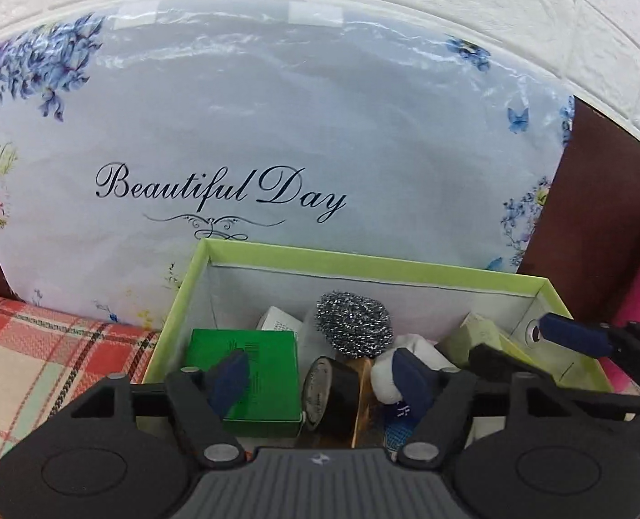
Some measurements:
Q1. How far do you reckon the floral bag @ (x=280, y=147) is from the green box @ (x=370, y=267) (millimetres)? No need to be exact.
A1. 101 millimeters

Q2. I need to know which of the green box @ (x=370, y=267) and the floral bag @ (x=280, y=147) is farther from the camera.
A2. The green box

Q3. Would you say the steel scourer @ (x=354, y=328) is behind the spot at pixel (x=245, y=394), depth-wise, from the camera's view? Reply YES or NO.
A3. YES

